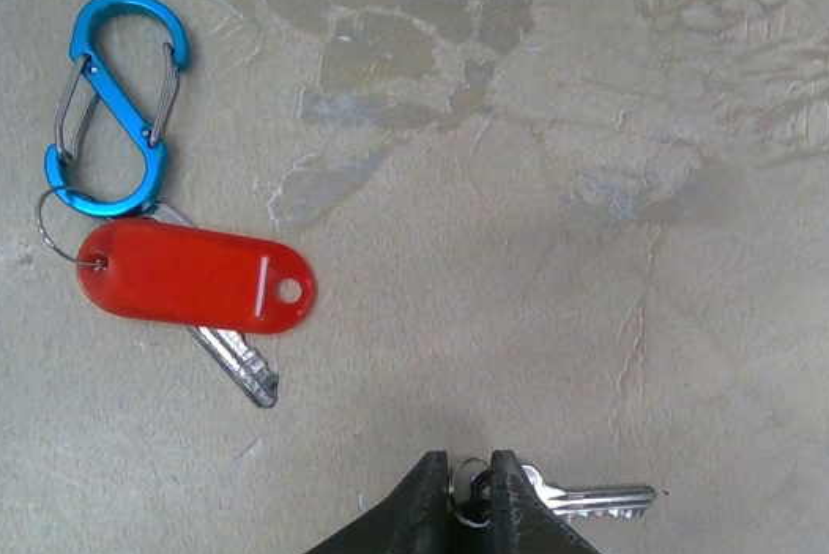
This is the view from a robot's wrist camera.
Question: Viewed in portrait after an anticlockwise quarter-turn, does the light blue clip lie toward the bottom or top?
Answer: bottom

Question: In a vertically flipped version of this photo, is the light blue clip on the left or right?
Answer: left

